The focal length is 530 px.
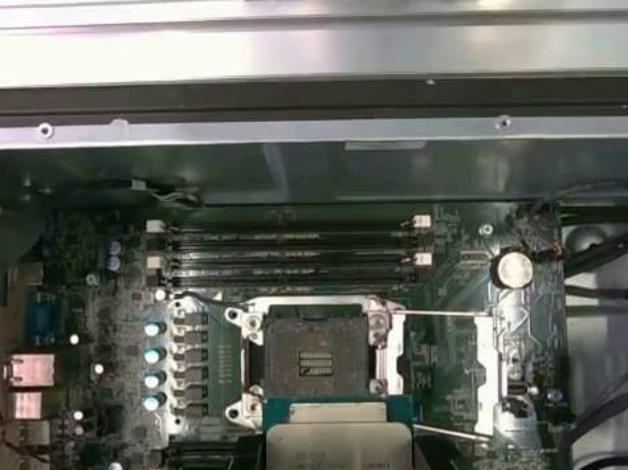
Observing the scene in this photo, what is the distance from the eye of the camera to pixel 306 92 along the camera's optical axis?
159mm

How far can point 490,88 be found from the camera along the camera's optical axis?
0.158 meters

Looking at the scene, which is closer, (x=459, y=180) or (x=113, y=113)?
(x=113, y=113)

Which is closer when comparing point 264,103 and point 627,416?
point 264,103

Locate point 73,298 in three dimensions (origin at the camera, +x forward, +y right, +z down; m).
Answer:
(0.301, -0.139, 0.037)

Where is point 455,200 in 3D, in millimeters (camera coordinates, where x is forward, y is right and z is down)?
(307, 82, -20)

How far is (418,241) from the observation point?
289 millimetres

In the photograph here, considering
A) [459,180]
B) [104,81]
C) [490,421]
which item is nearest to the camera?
[459,180]

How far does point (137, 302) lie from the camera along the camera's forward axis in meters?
0.300

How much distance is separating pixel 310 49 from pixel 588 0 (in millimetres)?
182

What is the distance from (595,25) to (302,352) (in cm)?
27.8

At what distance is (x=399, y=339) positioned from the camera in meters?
0.296

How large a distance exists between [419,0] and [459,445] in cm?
27.6

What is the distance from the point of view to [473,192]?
0.285 metres

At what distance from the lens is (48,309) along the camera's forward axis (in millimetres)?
295

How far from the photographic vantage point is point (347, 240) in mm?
301

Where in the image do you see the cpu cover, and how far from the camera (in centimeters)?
[484,377], 29.3 centimeters

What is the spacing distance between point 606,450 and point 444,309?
0.128 metres
